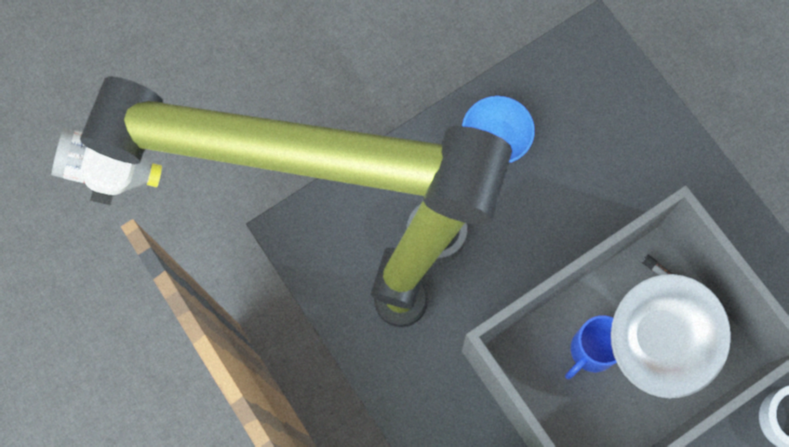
[request] Pixel (73,204) or the battery near (656,266), which one's closer? Reply in plain English.
[reply] The nearer one is the battery near (656,266).
[request] From the camera, how far is pixel (652,358)? Measure in m. Reply in plain English.
[reply] Depth: 1.6 metres.
[request] Need depth of the bowl near (503,122) from the camera. Measure in m. Reply in plain English.
[reply] Approximately 1.7 metres.
